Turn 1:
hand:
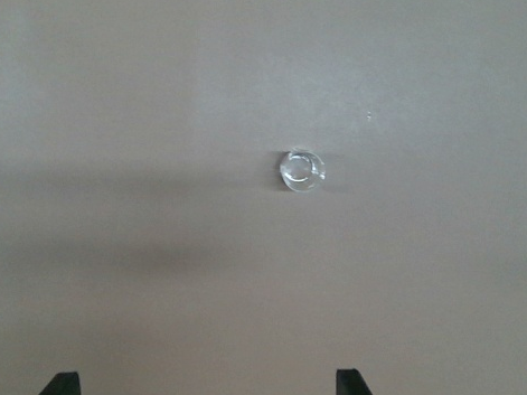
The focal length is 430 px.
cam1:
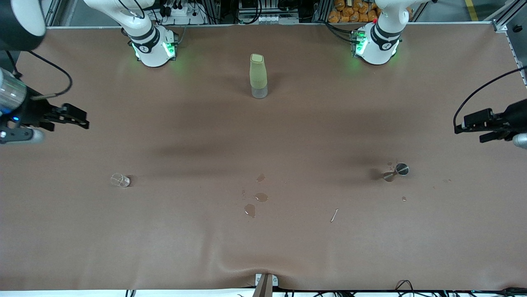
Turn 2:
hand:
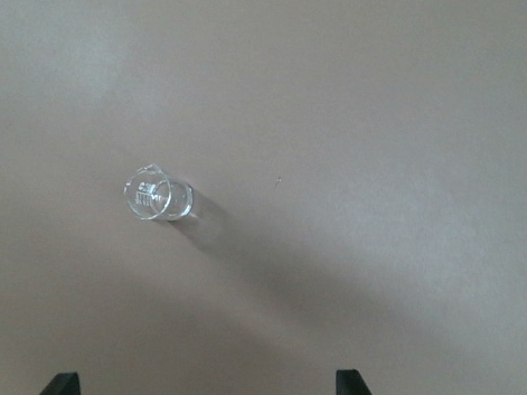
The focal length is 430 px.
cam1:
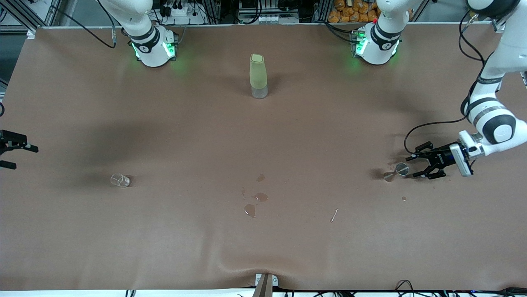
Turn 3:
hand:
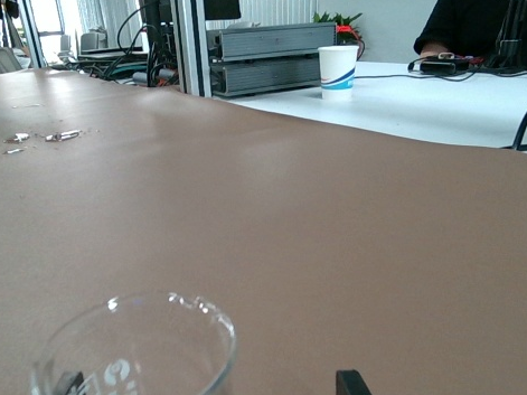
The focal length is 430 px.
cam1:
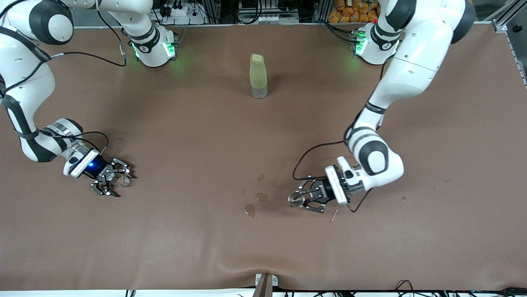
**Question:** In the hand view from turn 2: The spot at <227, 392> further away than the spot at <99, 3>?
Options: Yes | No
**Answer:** No

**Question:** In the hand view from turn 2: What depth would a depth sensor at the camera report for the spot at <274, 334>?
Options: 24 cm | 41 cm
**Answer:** 41 cm

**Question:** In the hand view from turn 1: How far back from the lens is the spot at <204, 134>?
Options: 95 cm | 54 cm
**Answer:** 54 cm

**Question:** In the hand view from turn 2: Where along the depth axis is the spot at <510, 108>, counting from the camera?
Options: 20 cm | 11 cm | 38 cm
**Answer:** 38 cm

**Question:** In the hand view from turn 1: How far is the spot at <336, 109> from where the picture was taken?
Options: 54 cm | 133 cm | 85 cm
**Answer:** 54 cm

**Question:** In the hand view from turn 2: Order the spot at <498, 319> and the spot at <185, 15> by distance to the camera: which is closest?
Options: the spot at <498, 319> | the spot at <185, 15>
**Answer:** the spot at <498, 319>

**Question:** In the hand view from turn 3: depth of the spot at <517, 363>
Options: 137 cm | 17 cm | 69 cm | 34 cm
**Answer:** 17 cm

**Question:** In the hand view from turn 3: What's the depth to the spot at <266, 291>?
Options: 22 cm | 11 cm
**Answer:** 22 cm

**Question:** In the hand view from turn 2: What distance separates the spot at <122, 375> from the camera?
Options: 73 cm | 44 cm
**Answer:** 44 cm

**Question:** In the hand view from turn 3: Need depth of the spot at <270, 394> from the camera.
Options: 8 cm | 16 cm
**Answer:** 16 cm

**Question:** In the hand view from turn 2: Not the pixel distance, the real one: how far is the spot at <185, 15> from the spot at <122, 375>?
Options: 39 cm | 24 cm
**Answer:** 39 cm

